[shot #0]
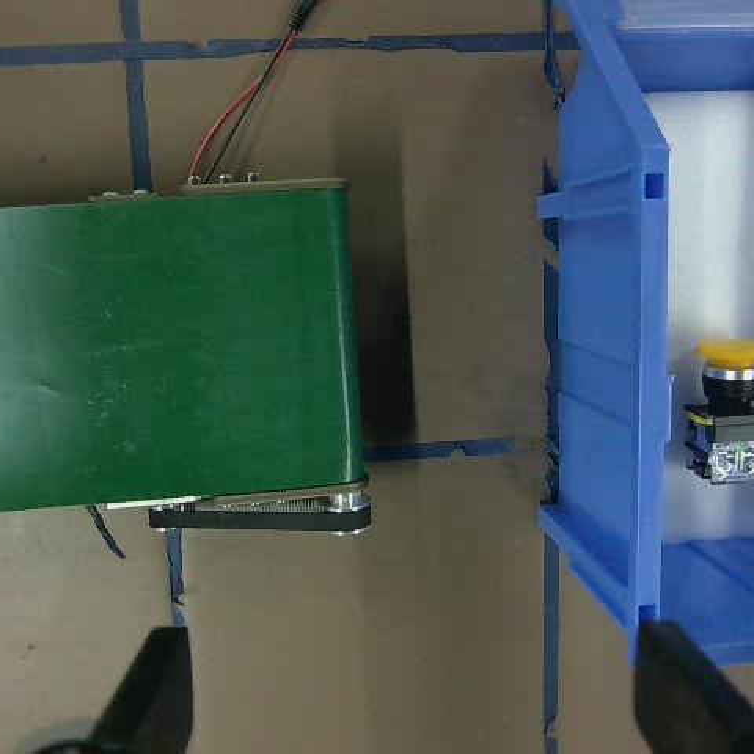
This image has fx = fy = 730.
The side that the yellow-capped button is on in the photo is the right.
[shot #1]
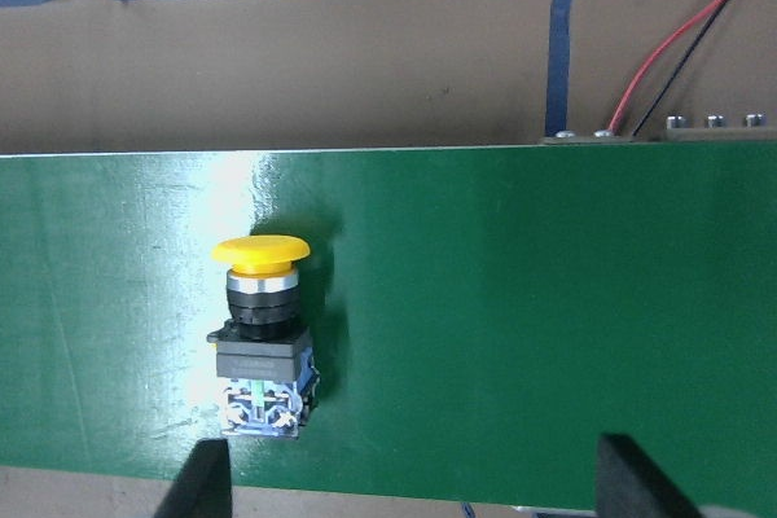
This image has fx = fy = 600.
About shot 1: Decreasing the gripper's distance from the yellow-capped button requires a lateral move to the left.
